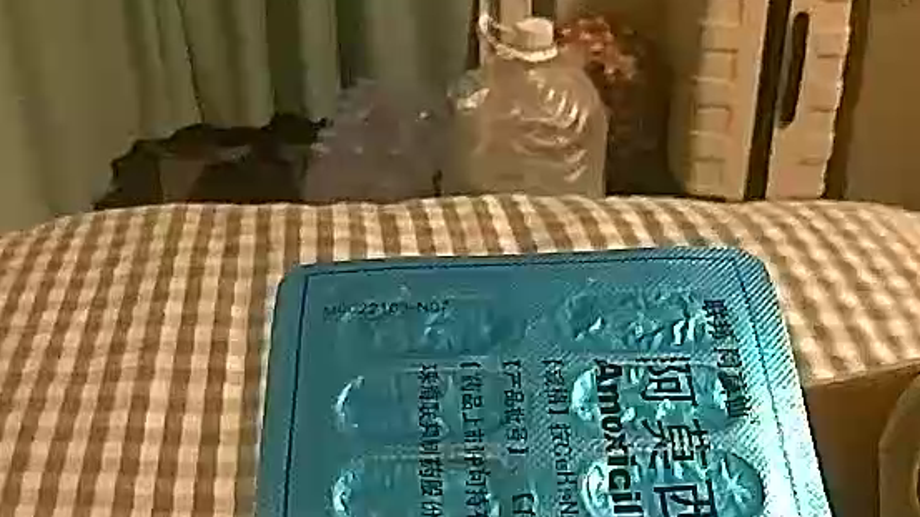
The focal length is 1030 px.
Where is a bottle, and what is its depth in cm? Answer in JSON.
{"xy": [524, 118], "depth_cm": 152.6}
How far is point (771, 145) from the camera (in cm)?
183.4
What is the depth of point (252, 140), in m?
2.138
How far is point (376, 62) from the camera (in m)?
2.142
